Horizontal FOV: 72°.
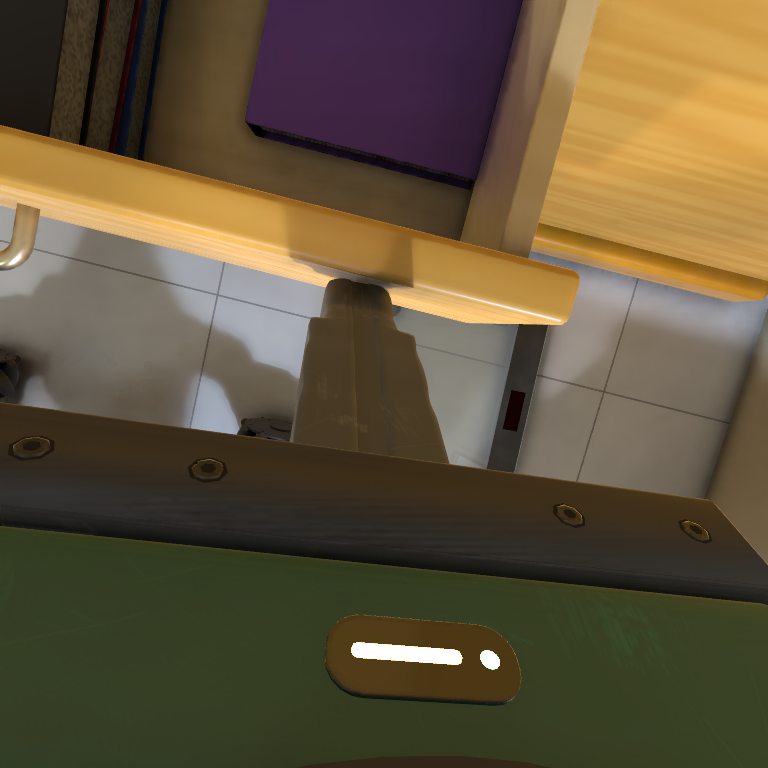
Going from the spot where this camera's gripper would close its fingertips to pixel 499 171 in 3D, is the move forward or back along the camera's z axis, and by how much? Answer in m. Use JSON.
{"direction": "forward", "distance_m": 0.028}

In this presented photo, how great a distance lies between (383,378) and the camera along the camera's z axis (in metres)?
0.12

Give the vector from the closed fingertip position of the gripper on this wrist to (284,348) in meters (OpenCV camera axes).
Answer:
(-0.142, -0.030, 0.625)

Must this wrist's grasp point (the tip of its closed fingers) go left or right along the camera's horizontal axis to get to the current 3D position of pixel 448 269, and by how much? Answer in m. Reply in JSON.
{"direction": "right", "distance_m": 0.029}

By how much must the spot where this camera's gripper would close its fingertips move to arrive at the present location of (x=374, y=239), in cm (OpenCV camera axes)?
(0.8, -1.6, -3.7)

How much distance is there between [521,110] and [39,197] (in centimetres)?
16.5

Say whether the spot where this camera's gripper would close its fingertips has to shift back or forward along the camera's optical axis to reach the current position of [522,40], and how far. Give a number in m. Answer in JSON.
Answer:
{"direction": "forward", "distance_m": 0.063}

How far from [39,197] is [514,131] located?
0.16m

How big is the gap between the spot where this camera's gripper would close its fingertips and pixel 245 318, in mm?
657

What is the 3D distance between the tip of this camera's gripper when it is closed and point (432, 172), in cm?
16.3

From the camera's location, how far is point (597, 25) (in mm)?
273

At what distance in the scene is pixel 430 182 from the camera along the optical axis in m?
0.31

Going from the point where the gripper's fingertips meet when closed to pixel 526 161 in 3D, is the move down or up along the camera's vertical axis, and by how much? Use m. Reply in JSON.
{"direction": "up", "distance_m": 0.045}

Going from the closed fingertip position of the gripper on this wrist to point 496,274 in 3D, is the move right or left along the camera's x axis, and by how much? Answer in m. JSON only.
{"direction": "right", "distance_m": 0.042}

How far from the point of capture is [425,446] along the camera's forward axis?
0.332 ft

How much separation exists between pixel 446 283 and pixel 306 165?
0.657 ft

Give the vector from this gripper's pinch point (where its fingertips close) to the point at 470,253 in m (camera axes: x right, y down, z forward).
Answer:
(0.035, -0.012, -0.037)

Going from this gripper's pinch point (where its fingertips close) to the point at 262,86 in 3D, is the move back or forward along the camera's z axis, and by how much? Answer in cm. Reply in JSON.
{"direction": "forward", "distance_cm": 9.9}

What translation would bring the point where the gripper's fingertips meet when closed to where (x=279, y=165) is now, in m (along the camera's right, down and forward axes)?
(-0.051, -0.104, 0.126)

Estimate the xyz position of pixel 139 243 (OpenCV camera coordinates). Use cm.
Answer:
(-36.9, -21.2, 79.4)
